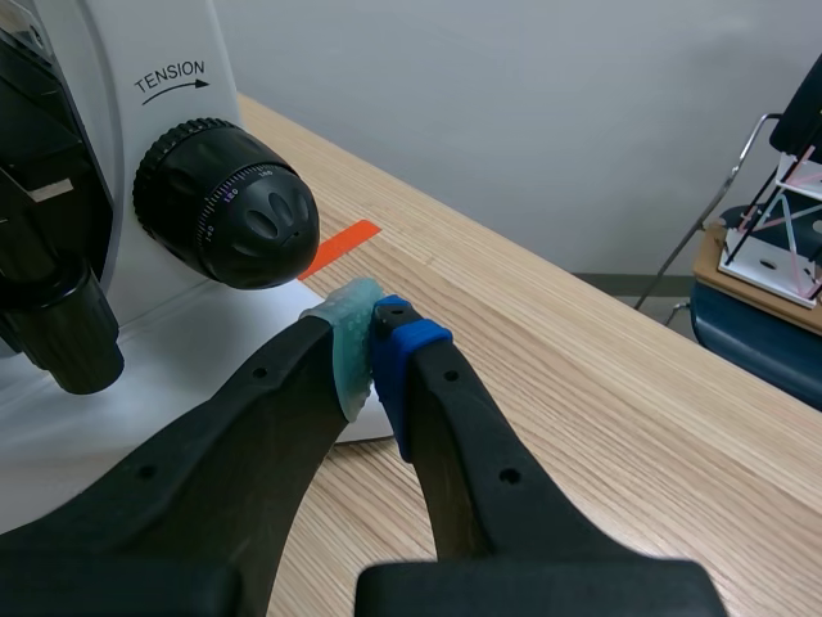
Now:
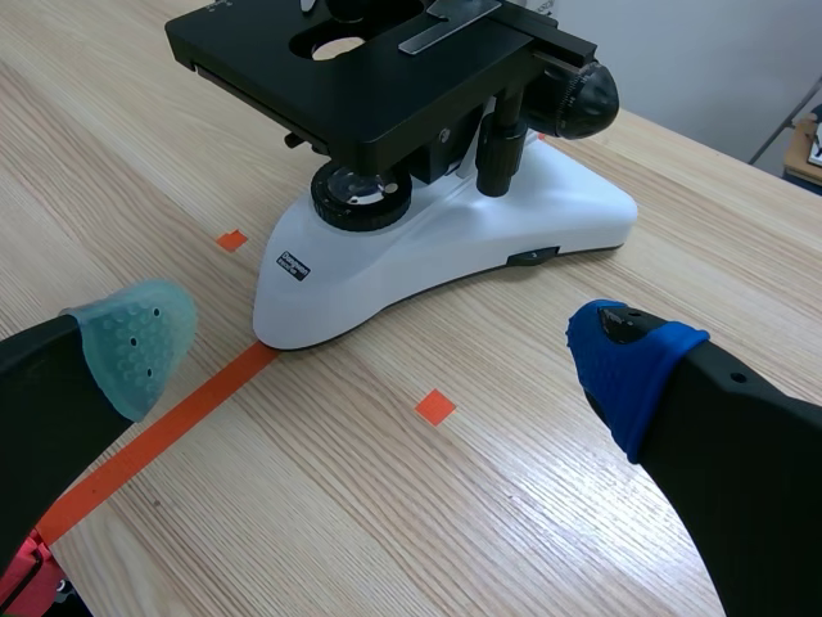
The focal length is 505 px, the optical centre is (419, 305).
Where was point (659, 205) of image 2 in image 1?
[481, 356]
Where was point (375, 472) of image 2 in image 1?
out of view
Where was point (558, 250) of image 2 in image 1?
hidden
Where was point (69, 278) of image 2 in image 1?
out of view
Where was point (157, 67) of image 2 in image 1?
out of view
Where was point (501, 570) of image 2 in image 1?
out of view
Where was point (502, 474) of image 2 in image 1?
out of view
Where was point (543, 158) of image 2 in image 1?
[267, 301]
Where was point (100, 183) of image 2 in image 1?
out of view
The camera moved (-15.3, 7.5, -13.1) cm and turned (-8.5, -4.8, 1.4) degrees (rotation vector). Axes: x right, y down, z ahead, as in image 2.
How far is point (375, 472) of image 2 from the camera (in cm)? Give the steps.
In image 1: out of view, so can't triangulate
Depth ≈ 30.8 cm
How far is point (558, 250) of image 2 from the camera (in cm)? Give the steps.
In image 1: hidden, so can't triangulate
Depth ≈ 39.6 cm
